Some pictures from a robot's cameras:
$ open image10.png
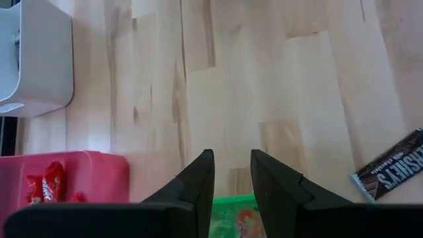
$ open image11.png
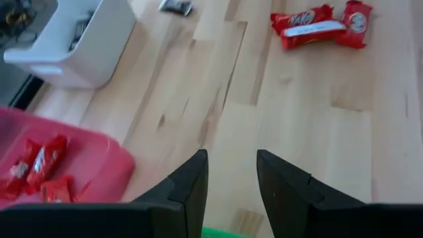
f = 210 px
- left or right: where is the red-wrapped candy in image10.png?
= left
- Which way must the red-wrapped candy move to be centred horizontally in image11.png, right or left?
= left
